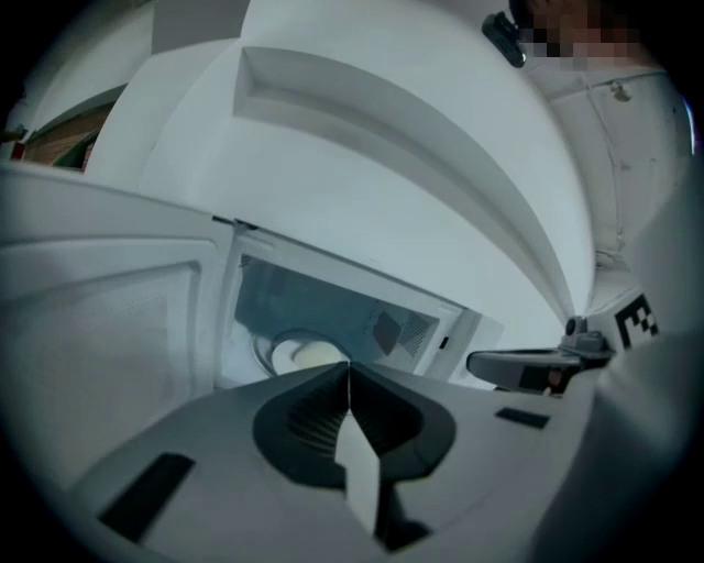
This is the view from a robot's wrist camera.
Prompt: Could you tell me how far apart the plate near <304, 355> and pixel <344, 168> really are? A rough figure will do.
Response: 0.48 metres.

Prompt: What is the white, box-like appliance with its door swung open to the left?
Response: A microwave

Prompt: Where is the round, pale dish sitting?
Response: Inside the open microwave

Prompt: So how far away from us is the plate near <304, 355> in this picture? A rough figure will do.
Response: 0.26 metres.

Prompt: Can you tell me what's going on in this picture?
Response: A fisheye view shows a gripper with black fingers in front of an open white microwave that has a pale dish inside, with white walls around it.

